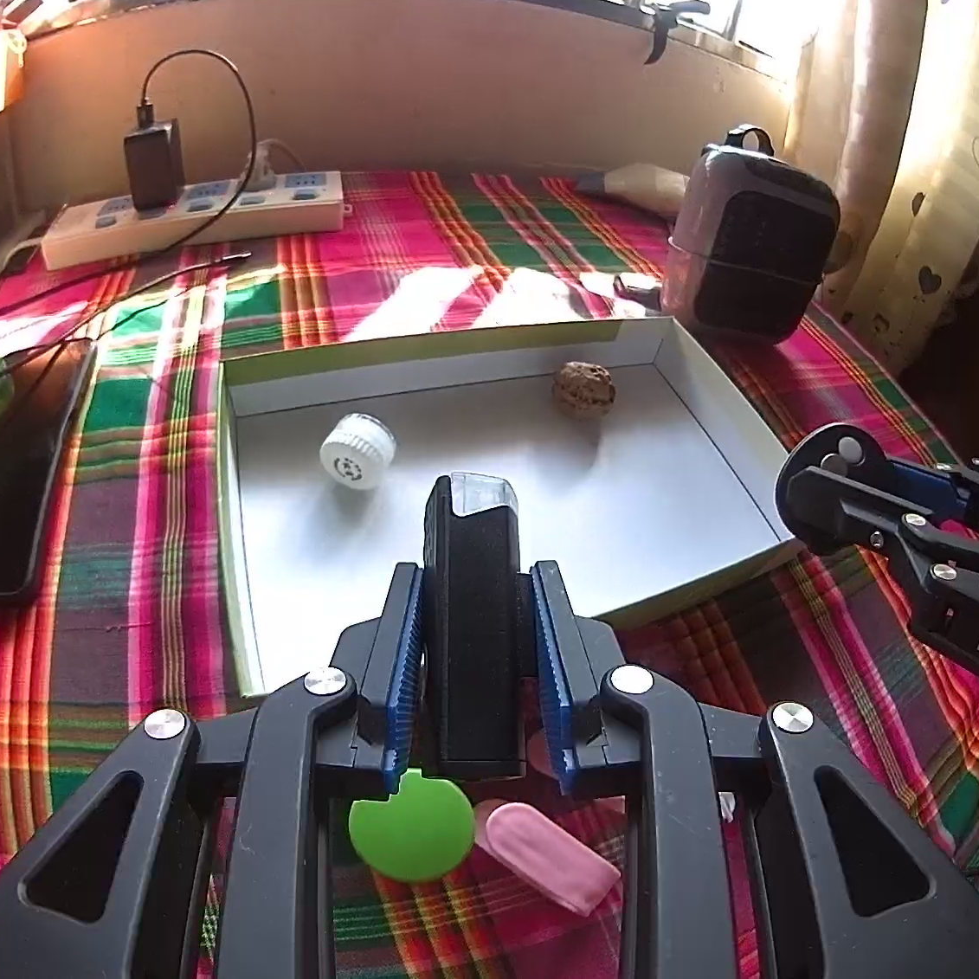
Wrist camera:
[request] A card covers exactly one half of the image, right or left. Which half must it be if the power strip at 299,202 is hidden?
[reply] left
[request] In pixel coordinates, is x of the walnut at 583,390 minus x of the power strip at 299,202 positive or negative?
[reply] positive
